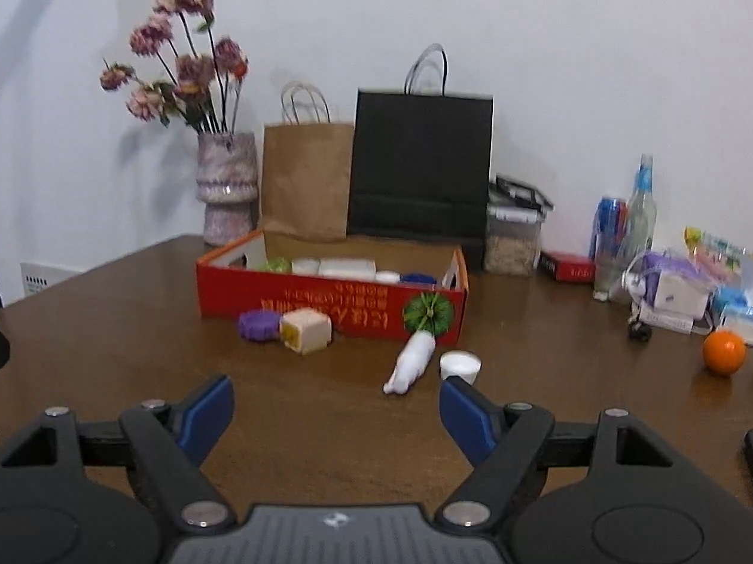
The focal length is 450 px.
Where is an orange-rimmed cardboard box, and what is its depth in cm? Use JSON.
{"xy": [365, 309], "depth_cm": 50.3}
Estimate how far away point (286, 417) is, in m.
0.360
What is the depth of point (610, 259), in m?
0.709
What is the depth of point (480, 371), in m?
0.442
